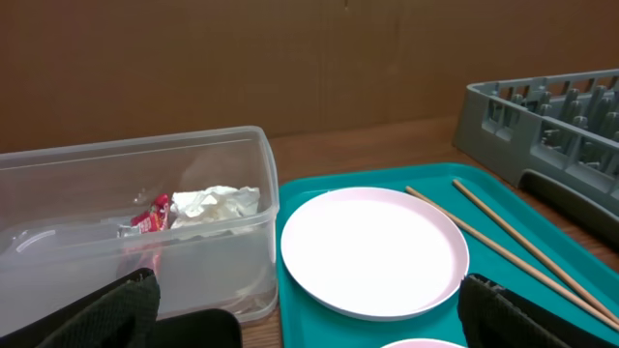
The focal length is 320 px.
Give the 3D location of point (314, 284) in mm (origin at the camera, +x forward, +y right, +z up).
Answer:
(295, 4, -103)

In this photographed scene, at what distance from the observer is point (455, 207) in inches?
15.70

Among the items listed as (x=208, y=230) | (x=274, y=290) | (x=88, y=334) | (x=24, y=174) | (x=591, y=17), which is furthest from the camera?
(x=591, y=17)

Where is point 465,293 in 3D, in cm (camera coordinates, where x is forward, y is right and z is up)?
(9.2, 4.6, -3.5)

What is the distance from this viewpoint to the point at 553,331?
6.2cm

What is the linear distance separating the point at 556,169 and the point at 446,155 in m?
0.17

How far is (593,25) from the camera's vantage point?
0.66 metres

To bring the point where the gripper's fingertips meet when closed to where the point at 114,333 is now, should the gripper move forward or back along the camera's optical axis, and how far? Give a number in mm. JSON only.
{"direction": "back", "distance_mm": 20}

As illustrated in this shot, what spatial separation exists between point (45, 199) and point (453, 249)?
46.6 cm

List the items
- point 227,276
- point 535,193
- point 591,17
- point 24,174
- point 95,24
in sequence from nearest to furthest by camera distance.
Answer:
1. point 227,276
2. point 24,174
3. point 535,193
4. point 95,24
5. point 591,17

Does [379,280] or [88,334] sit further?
[379,280]

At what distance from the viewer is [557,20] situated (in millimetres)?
632

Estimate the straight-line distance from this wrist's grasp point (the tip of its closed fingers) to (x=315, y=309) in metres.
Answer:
0.20

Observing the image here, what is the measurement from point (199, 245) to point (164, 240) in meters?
0.03

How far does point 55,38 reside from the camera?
1.530 ft

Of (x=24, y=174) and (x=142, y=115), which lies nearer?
(x=24, y=174)

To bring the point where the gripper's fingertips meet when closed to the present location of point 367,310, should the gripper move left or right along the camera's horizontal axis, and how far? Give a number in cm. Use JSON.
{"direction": "right", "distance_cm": 5.0}

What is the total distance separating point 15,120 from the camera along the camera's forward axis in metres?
0.51

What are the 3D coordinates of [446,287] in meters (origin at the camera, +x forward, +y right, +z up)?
(0.285, 0.124, -0.103)

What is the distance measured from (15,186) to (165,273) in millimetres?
260

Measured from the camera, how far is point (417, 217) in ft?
1.21

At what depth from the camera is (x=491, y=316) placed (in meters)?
0.08

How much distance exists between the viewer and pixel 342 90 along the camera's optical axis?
60.5cm

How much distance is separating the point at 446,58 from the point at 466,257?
1.512 ft

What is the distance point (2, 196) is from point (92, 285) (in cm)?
23.8

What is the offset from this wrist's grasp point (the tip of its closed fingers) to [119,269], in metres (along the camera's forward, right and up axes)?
(0.130, -0.138, -0.035)

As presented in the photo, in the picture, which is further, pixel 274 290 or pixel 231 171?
pixel 231 171
